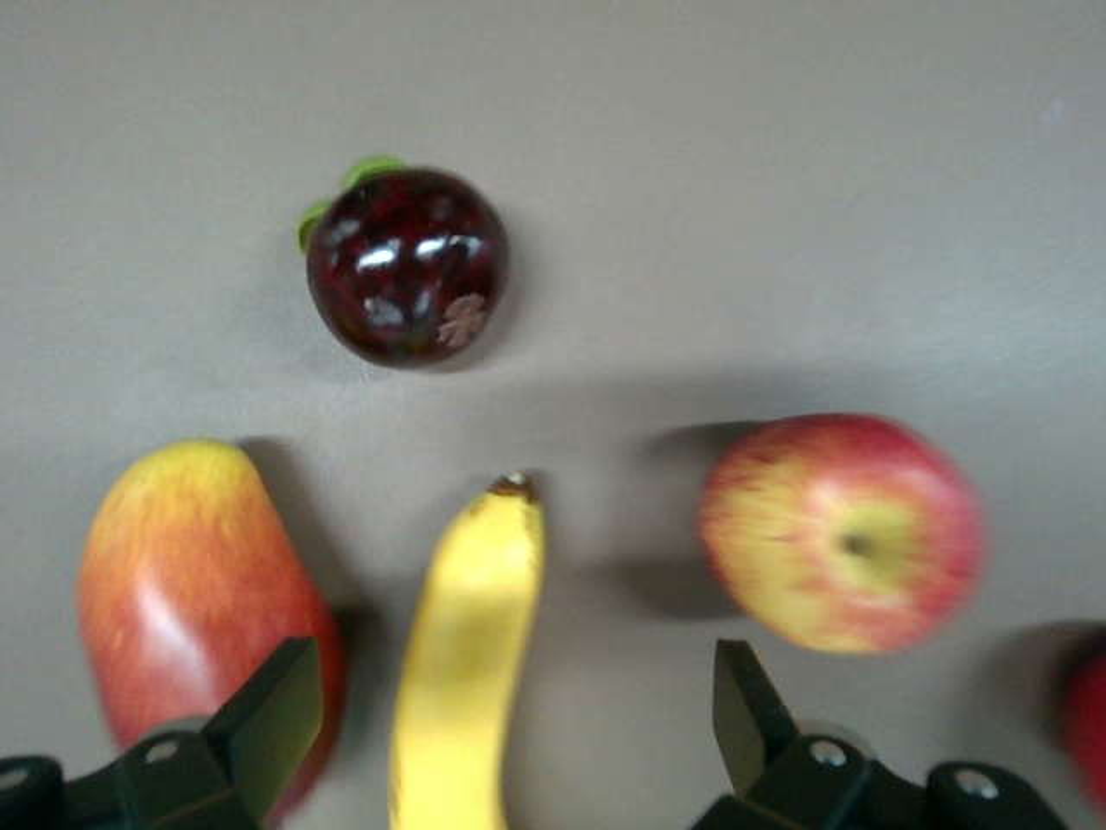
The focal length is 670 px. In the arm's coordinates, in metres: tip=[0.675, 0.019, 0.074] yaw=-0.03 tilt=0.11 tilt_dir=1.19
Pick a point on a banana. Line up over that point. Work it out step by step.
Banana: pixel (474, 618)
Going straight down, the gripper lands at: (520, 624)
Offset right in the image ≈ -0.014 m
Offset up in the image ≈ 0.003 m
Image right, in the arm's axes = (cos(yaw), sin(yaw)) = (cos(-0.03), sin(-0.03)) = (1.000, -0.030)
Image up, in the arm's axes = (-sin(yaw), cos(yaw)) = (0.030, 1.000)
Move = offset right * image right + offset up * image up = -0.014 * (1.000, -0.030) + 0.003 * (0.030, 1.000) = (-0.014, 0.003) m
New position = tip + move = (0.675, 0.019) + (-0.014, 0.003) = (0.661, 0.022) m
Distance to move = sqrt((-0.014)^2 + 0.003^2) = 0.014 m
Already lined up (within 0.02 m)? 0.014 < 0.02, so yes
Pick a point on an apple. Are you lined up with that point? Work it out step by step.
Apple: pixel (842, 531)
Going straight down, the gripper lands at: (520, 624)
Offset right in the image ≈ 0.088 m
Offset up in the image ≈ 0.032 m
Image right, in the arm's axes = (cos(yaw), sin(yaw)) = (cos(-0.03), sin(-0.03)) = (1.000, -0.030)
Image up, in the arm's axes = (-sin(yaw), cos(yaw)) = (0.030, 1.000)
Move = offset right * image right + offset up * image up = 0.088 * (1.000, -0.030) + 0.032 * (0.030, 1.000) = (0.089, 0.029) m
New position = tip + move = (0.675, 0.019) + (0.089, 0.029) = (0.764, 0.048) m
Distance to move = sqrt(0.089^2 + 0.029^2) = 0.094 m
Lined up (within 0.02 m)? 0.094 >= 0.02, so no
